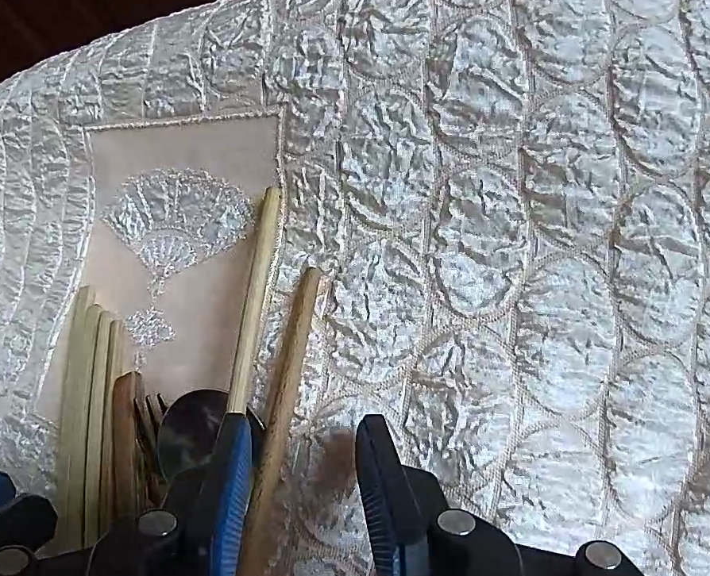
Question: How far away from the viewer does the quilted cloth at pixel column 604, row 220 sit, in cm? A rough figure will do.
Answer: 13 centimeters

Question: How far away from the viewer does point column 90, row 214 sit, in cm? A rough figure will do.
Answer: 19 centimeters

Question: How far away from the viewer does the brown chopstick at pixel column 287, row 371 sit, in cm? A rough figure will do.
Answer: 14 centimeters

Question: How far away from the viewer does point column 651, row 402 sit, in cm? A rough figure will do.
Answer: 11 centimeters

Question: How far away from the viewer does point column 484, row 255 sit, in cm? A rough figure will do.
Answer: 14 centimeters

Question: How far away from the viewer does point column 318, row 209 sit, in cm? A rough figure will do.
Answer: 16 centimeters

